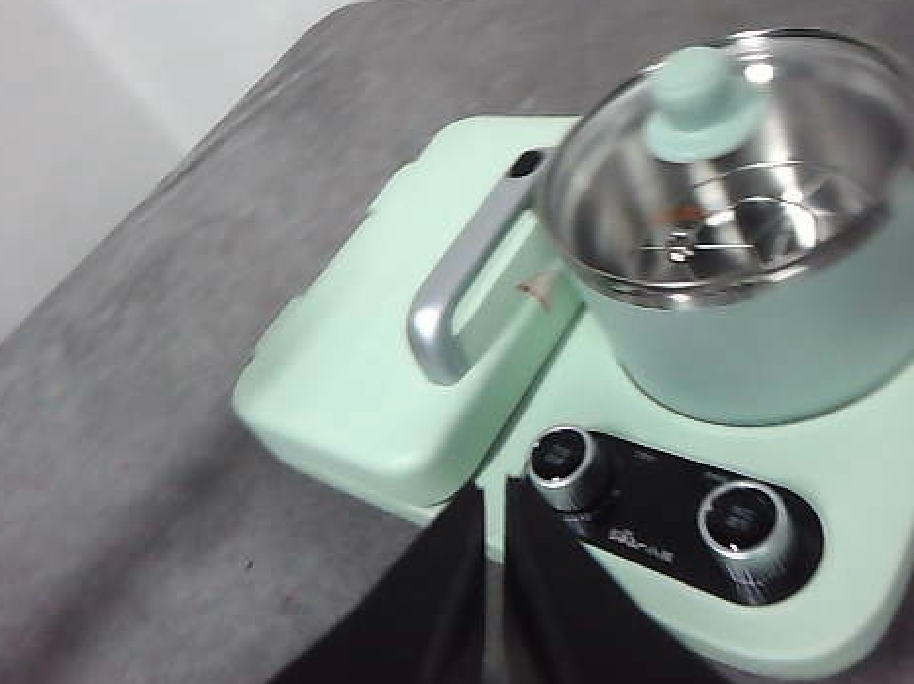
Give the depth of the knobs seen at 567,459 relative to the camera.
Options: 385 mm | 241 mm | 616 mm
=> 385 mm
How far to the left or right of where the gripper is pointing is the knobs seen at 567,459?
Options: right by 33 mm | left by 33 mm
=> right by 33 mm
